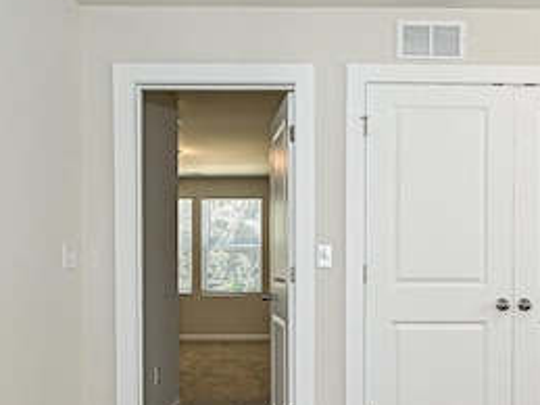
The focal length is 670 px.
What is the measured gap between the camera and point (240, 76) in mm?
3504

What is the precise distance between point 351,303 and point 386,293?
189 mm

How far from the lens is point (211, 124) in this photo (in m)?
6.86

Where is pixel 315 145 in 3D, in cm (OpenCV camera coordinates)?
(25, -28, 345)

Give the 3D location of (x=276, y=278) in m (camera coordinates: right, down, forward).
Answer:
(0.05, 0.47, 4.09)

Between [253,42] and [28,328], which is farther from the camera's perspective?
[253,42]

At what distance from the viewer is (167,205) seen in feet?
17.0

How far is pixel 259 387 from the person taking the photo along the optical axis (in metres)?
6.25

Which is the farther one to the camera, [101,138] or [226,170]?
[226,170]

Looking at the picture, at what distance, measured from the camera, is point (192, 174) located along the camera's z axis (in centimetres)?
1025

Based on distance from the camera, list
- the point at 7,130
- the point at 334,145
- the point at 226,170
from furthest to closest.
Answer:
the point at 226,170 > the point at 334,145 > the point at 7,130

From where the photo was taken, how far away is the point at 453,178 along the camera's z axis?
3344 millimetres

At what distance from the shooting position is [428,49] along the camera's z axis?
341 centimetres

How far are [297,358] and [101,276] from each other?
1082 millimetres

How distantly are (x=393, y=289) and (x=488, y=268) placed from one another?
0.50 metres

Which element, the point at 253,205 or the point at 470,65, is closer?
the point at 470,65

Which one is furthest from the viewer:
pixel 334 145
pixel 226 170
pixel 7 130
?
pixel 226 170

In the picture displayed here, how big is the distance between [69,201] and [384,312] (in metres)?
1.64

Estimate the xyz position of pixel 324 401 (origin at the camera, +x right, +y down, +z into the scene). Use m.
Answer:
(0.28, 1.02, 3.35)

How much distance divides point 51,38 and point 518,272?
8.15 feet

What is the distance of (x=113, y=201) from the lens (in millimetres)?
3557

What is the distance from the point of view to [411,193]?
133 inches

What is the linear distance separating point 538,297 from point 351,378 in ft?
3.43
